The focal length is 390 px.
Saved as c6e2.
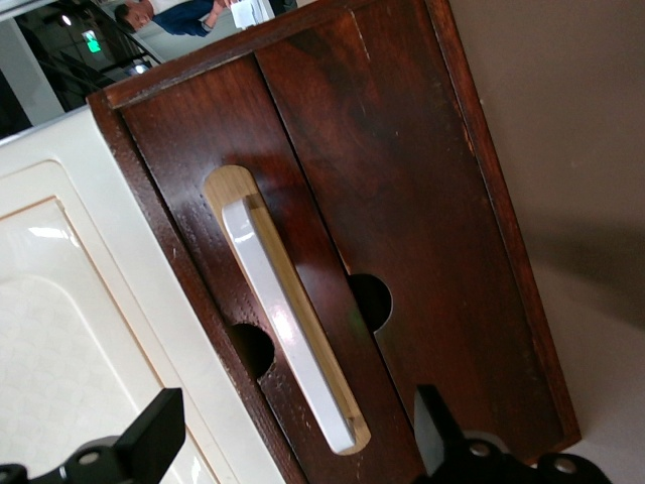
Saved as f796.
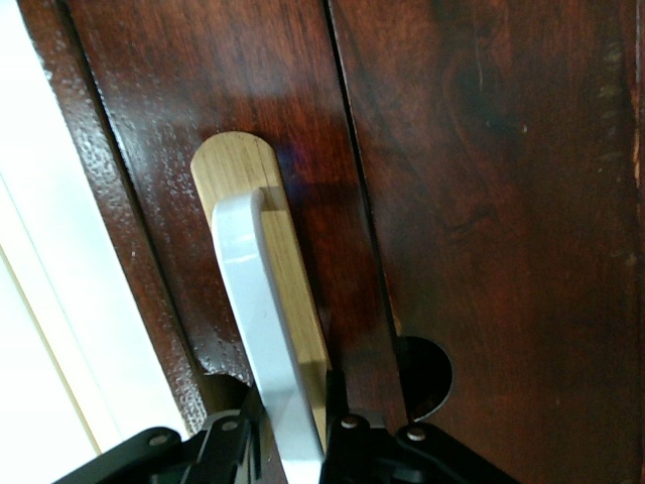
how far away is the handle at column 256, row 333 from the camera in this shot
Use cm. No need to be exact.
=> 12 cm.
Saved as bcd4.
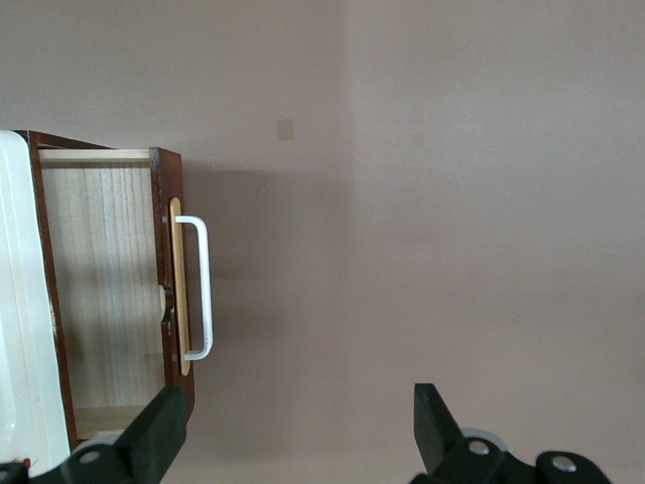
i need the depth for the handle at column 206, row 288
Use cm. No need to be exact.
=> Roughly 45 cm.
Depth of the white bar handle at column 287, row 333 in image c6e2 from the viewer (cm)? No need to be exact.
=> Around 22 cm.
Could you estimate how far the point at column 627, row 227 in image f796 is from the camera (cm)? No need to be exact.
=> Somewhere near 15 cm.
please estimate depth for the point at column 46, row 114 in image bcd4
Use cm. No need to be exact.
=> Around 55 cm.
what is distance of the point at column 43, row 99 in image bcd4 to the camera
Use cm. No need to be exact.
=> Maybe 55 cm.
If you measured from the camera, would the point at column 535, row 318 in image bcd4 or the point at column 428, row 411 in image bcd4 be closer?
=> The point at column 428, row 411 in image bcd4 sits closer.
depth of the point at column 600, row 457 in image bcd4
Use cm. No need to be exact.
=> 67 cm.
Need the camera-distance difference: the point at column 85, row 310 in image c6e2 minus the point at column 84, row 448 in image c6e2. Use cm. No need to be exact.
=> About 13 cm further away.
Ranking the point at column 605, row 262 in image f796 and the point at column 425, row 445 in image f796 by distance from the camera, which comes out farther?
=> It's the point at column 605, row 262 in image f796.
